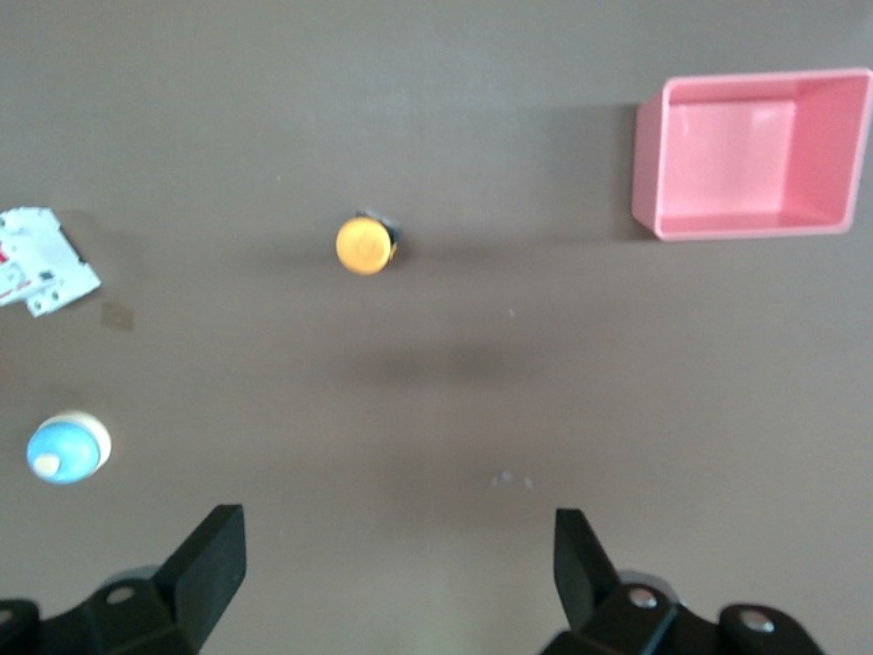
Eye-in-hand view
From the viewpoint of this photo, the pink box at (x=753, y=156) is 43.6 centimeters away.
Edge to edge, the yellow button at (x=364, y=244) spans 4.0 centimeters.
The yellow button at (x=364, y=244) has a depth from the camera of 37.8 centimeters.
